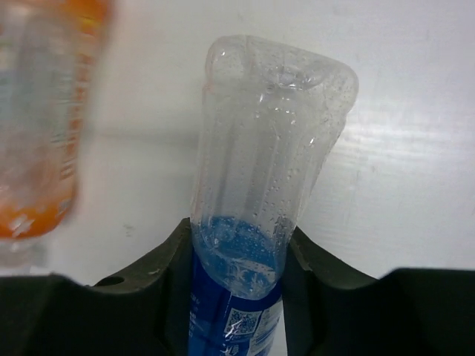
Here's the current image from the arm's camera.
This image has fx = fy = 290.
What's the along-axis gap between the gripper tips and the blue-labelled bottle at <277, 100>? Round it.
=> 0.06 m.
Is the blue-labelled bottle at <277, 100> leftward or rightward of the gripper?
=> Right.
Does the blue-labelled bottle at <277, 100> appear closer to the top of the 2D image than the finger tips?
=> Yes.
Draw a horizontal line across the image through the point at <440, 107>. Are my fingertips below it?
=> Yes.
